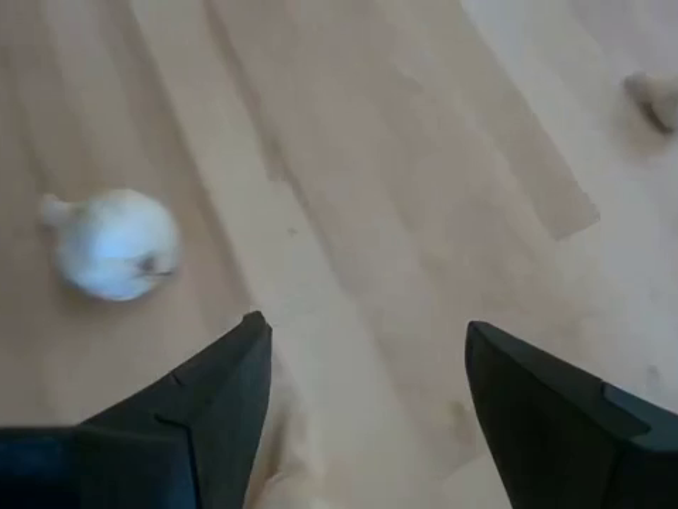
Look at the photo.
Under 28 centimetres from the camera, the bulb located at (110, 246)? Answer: Yes.
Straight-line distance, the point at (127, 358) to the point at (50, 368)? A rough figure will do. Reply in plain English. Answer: Measured point to point, the point at (127, 358) and the point at (50, 368) are 3 centimetres apart.
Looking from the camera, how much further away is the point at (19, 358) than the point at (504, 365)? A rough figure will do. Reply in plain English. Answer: The point at (19, 358) is farther from the camera than the point at (504, 365) by 10 centimetres.
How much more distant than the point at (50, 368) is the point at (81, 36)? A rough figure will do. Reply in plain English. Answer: The offset in depth of the point at (81, 36) relative to the point at (50, 368) is 6 centimetres.
